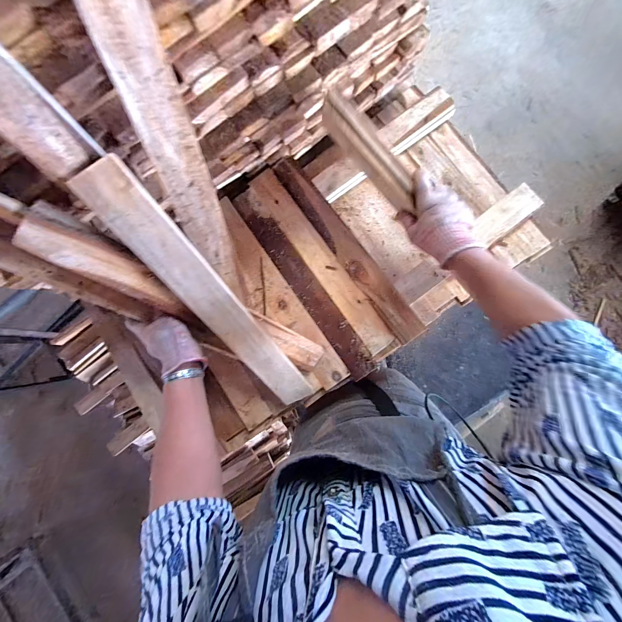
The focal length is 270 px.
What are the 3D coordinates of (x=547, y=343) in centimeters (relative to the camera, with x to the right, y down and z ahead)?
(27.0, 3.7, 30.4)

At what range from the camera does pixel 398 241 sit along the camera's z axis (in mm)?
647

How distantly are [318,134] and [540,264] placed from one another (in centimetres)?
236.7

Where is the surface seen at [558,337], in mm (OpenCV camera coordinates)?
(278, 30, 300)

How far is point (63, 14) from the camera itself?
258 millimetres

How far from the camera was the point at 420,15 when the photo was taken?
514 mm

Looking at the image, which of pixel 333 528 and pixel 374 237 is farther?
pixel 374 237

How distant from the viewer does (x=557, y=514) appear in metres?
0.156

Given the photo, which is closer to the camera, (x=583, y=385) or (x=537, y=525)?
(x=537, y=525)

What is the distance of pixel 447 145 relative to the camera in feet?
2.125

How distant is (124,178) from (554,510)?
477 millimetres

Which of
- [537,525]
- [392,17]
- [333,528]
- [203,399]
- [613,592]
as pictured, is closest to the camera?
[613,592]

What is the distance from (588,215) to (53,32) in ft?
9.706

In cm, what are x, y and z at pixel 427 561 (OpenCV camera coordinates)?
(6.2, 13.3, 14.1)

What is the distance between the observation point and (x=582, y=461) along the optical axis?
7.32 inches

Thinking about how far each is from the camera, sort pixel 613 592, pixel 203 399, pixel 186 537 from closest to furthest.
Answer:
pixel 613 592 → pixel 186 537 → pixel 203 399

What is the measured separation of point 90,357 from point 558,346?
66.82 inches

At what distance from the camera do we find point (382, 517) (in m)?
0.195

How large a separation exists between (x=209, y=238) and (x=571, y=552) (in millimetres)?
479

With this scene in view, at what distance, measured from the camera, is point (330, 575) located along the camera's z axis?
16.3 cm

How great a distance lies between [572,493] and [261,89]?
2.086ft

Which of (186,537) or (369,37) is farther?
(369,37)

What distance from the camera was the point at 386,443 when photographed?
0.273m
